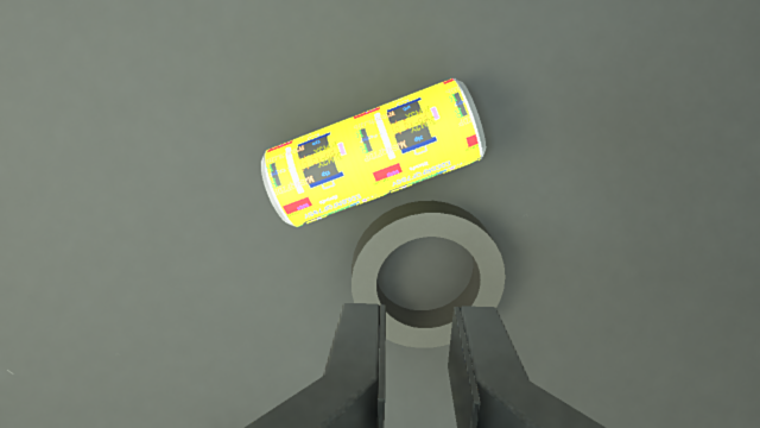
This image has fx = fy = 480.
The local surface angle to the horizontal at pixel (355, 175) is 3 deg.
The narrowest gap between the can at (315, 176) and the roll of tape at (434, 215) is 2.3 cm.
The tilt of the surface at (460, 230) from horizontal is 0 deg.
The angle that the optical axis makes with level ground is 68 deg.
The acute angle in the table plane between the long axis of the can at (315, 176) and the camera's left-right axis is 21 deg.
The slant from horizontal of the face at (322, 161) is 30 deg.
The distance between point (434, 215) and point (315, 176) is 9.0 cm.
